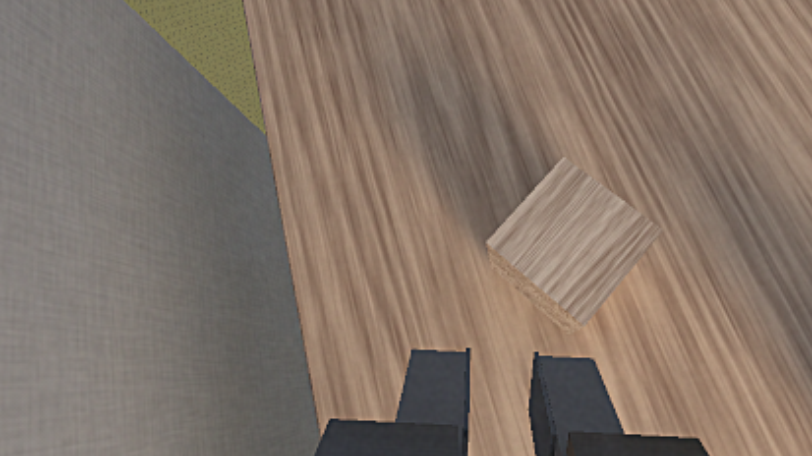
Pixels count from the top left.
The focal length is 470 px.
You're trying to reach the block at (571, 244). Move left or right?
Right.
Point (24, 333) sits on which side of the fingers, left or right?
Left.
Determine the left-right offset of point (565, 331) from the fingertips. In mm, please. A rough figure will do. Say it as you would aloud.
Right: forty-six millimetres.
